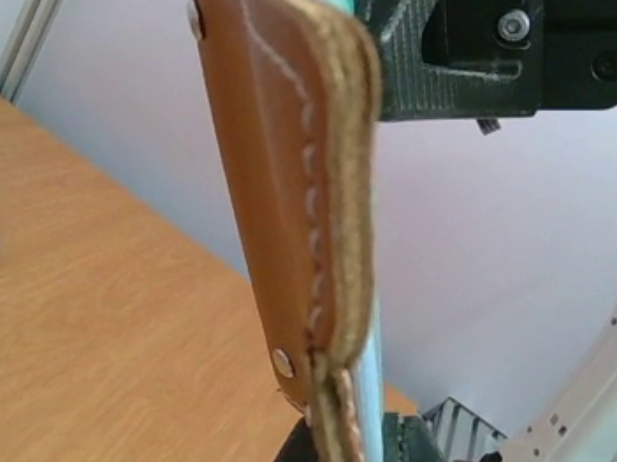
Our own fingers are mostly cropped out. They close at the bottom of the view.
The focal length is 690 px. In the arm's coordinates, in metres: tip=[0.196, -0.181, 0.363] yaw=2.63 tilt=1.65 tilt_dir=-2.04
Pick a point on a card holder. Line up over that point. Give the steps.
Card holder: pixel (299, 180)
Spot straight below the gripper: below the image
Gap right in the image ≈ -0.027 m
Gap up in the image ≈ -0.007 m, after correcting for the viewing angle (in raw pixels, the point is above the landing spot)
Image right, in the arm's axes = (cos(yaw), sin(yaw)) = (cos(2.63), sin(2.63)) = (-0.872, 0.490)
Image up, in the arm's axes = (-sin(yaw), cos(yaw)) = (-0.490, -0.872)
Move = gap right × image right + gap up × image up = -0.027 × (-0.872, 0.490) + (-0.007) × (-0.490, -0.872) = (0.027, -0.007) m
Target = tip + move = (0.196, -0.181) + (0.027, -0.007) = (0.223, -0.188) m
Length of the move = √(0.027² + (-0.007)²) = 0.028 m
Lined up already (within 0.02 m)? 0.028 ≥ 0.02, so no
